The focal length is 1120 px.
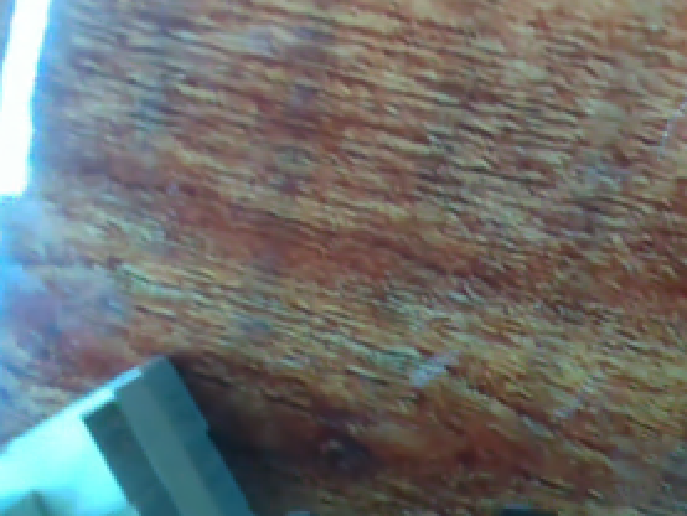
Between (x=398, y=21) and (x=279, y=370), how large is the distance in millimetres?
99

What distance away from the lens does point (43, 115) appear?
1.031ft

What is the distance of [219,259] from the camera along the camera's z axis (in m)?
0.30

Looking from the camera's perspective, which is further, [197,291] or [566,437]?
[197,291]

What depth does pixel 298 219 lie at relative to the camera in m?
0.29

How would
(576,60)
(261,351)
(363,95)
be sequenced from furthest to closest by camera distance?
(261,351), (363,95), (576,60)

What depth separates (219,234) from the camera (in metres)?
0.30

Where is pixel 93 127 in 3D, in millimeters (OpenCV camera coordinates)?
(-68, -35, 309)

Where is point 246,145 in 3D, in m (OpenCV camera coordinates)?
(-0.025, -0.030, 0.295)

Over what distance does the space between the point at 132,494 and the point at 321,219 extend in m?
0.08

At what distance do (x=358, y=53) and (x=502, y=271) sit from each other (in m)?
0.07

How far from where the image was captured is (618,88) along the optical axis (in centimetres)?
25.9

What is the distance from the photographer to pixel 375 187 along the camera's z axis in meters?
0.28

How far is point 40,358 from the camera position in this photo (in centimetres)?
33.1

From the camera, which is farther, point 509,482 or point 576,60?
point 509,482

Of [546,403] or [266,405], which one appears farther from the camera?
[266,405]

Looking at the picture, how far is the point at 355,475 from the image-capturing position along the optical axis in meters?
0.30

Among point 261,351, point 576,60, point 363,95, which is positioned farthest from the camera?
point 261,351

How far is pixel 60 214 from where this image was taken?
1.046 ft

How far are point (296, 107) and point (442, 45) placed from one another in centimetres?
4.2

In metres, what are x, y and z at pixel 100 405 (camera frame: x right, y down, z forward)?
(-0.060, 0.036, 0.284)

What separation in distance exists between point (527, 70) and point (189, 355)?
122mm
